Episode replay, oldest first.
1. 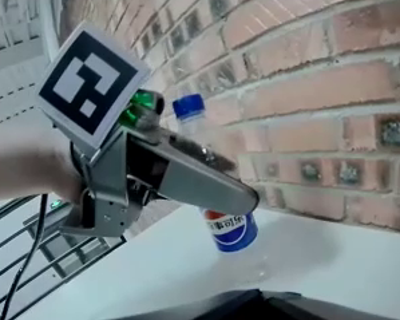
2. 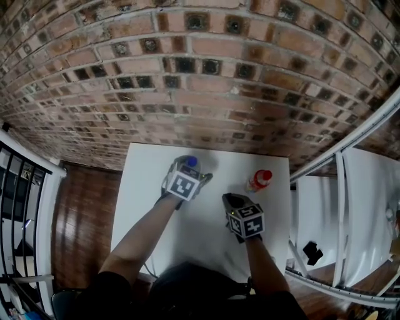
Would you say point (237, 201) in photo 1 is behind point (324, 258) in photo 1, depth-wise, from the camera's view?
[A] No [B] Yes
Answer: A
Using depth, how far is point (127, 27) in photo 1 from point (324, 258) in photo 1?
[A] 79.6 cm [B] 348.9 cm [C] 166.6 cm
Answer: A
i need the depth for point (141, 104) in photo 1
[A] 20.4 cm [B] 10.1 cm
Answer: A
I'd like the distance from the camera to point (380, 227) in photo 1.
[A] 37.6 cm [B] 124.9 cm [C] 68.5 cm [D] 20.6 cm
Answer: D
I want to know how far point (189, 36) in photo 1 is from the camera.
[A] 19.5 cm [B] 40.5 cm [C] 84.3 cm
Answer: B
